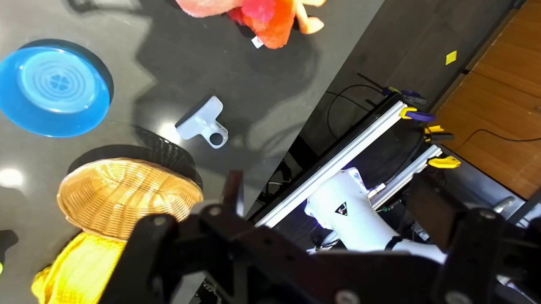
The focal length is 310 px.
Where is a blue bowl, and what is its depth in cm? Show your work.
Pixel: (55, 91)
Endpoints: (56, 39), (56, 137)
Apparent size = 137 - 39 = 98 px
True size ≈ 12.6 cm
Depth = focal length * true size / apparent size = 310 * 12.6 / 98 = 39.9 cm
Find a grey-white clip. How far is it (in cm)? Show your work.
Pixel: (203, 123)
Endpoints: (192, 108), (220, 147)
Apparent size = sqrt((220 - 192)^2 + (147 - 108)^2) = 48 px
True size ≈ 7.9 cm
Depth = focal length * true size / apparent size = 310 * 7.9 / 48 = 51.0 cm
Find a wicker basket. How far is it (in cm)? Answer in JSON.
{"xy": [127, 194], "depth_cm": 54.6}
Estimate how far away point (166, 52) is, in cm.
44.6
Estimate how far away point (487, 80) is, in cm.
202.7
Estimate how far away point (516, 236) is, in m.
0.112
